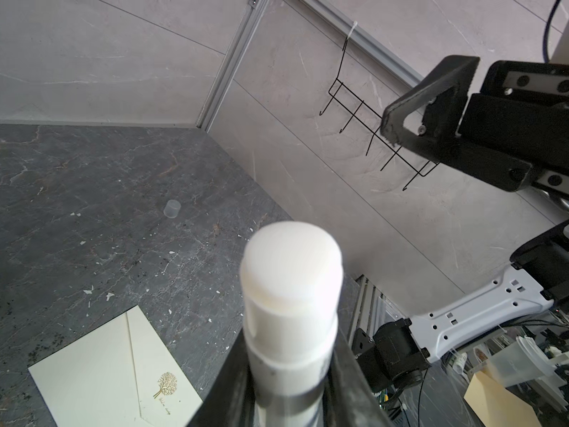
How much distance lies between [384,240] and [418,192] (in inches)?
6.37

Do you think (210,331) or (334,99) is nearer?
(210,331)

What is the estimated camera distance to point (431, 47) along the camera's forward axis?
53.7cm

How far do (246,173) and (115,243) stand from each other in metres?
0.449

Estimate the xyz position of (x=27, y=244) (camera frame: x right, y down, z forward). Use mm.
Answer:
(-333, 38, 319)

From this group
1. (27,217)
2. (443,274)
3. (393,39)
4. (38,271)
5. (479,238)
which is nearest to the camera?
(38,271)

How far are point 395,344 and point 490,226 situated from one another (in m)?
0.411

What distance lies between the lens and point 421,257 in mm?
675

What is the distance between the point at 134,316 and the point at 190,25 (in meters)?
0.616

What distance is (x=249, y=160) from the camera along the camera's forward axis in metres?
0.834

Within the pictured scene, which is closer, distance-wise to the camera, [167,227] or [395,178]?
[167,227]

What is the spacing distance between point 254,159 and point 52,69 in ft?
1.670

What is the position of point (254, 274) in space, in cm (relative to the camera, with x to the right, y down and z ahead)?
(-0.6, 1.1, 4.9)

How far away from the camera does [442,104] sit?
6.13 inches

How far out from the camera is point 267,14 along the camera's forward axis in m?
0.674

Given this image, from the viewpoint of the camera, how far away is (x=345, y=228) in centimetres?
75.2

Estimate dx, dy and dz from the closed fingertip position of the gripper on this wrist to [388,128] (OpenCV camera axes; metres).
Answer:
(0.058, -0.093, 0.038)

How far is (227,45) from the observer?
705 mm

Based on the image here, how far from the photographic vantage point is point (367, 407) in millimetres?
62

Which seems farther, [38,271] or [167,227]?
[167,227]

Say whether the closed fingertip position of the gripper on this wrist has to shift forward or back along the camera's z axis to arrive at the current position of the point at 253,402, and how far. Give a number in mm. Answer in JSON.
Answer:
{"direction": "back", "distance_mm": 23}

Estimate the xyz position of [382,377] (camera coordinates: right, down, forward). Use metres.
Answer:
(0.174, 0.270, 0.430)

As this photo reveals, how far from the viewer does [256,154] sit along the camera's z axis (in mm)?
816

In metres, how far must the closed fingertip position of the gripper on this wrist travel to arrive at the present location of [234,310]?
0.360

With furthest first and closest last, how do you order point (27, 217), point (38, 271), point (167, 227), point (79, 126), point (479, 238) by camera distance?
1. point (479, 238)
2. point (79, 126)
3. point (167, 227)
4. point (27, 217)
5. point (38, 271)

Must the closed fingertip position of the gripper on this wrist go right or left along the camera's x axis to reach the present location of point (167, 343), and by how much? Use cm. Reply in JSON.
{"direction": "left", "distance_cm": 16.1}

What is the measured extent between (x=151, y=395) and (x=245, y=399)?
30.6 centimetres
